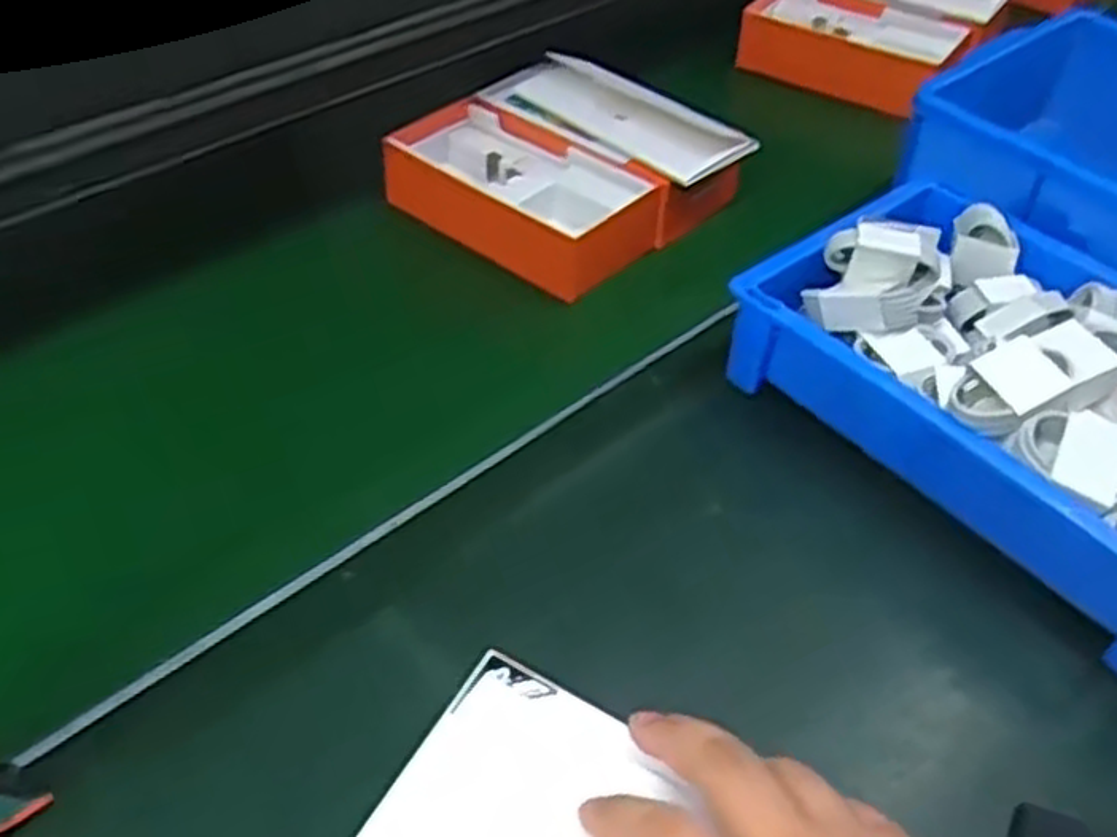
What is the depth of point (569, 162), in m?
0.728
